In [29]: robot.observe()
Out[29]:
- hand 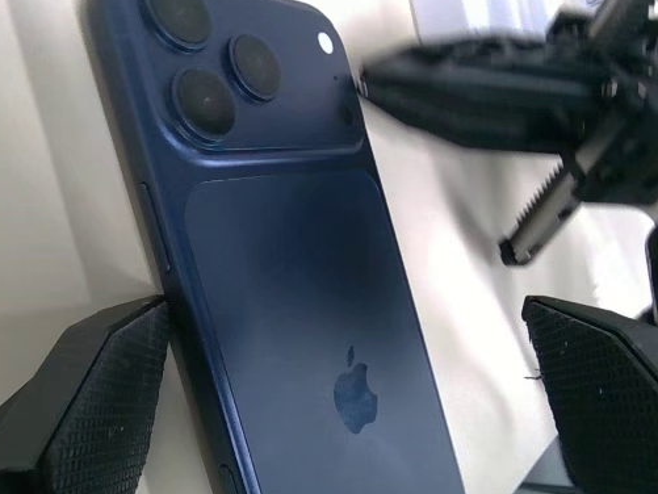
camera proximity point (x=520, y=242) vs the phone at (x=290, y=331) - the phone at (x=290, y=331)
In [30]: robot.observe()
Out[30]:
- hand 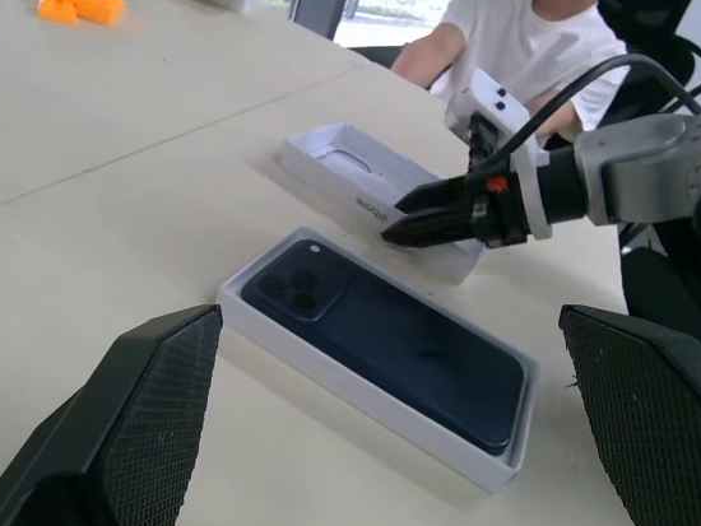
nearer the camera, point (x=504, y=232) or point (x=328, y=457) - point (x=328, y=457)
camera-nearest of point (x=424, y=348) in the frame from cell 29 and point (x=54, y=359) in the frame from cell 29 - point (x=54, y=359) in the frame from cell 29
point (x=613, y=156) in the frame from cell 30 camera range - 29.3 centimeters
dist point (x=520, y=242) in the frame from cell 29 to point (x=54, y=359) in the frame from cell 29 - 16.4 centimeters
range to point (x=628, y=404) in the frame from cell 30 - 7.9 centimeters
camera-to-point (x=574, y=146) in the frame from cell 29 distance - 15.5 centimeters
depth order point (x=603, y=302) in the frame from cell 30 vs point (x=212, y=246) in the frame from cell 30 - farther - point (x=603, y=302) in the frame from cell 30
